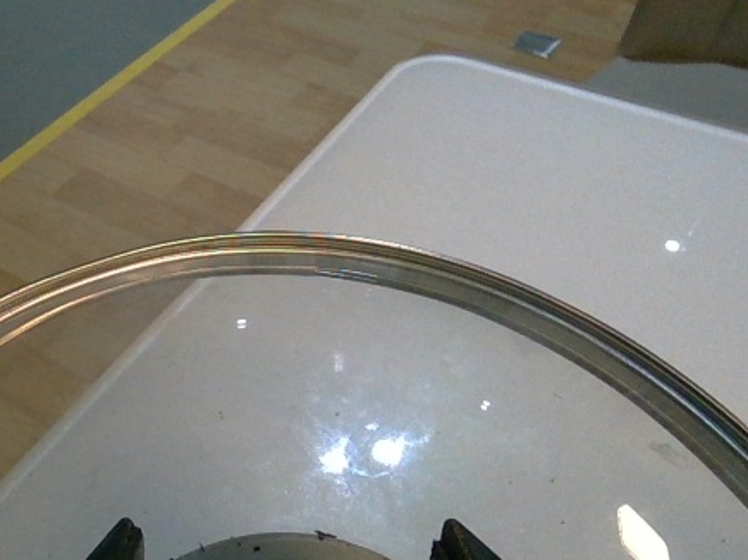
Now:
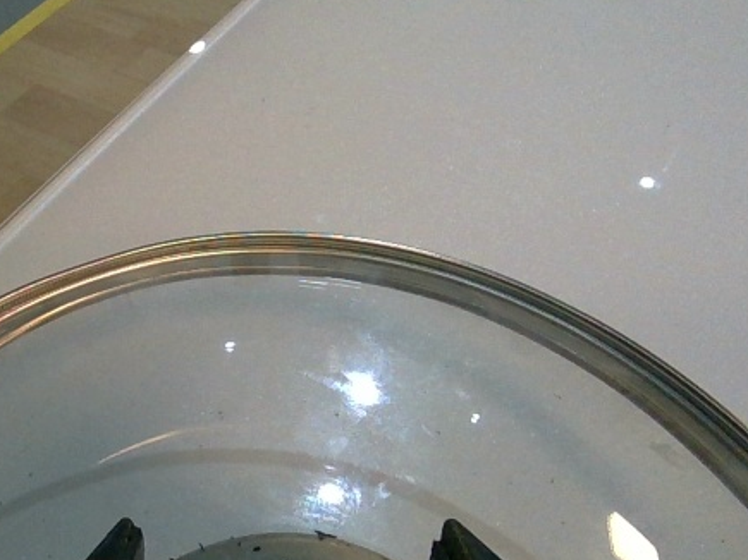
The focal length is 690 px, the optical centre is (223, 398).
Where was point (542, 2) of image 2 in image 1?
[490, 215]
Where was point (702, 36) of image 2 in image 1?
[604, 249]
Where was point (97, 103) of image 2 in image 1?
[138, 187]
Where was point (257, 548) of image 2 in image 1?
on the gripper
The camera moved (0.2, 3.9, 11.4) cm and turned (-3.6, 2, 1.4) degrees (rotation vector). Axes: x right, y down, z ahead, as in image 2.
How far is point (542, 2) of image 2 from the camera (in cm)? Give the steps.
In image 1: (490, 215)
Lens distortion: small
Corrected for the turn = (490, 215) rotated by (3.6, -2, -1.4) degrees = (462, 164)
Parallax in y = 164 - 2 = 162 px
Pixels from centre = 164 - 398 = -234 px
Depth = (focal length * move down - pixels from centre * move ahead) / parallax = (690 * 3.9 - (-234) * 11.4) / 162 = (2691 - (-2667.6)) / 162 = 5358.6 / 162 = 33.1 cm
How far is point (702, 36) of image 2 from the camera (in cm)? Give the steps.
In image 1: (604, 249)
Lens distortion: small
Corrected for the turn = (604, 249) rotated by (3.6, -2, -1.4) degrees = (575, 197)
Parallax in y = 197 - 36 = 161 px
Pixels from centre = 197 - 398 = -201 px
Depth = (focal length * move down - pixels from centre * move ahead) / parallax = (690 * 3.9 - (-201) * 11.4) / 161 = (2691 - (-2291.4)) / 161 = 4982.4 / 161 = 30.9 cm
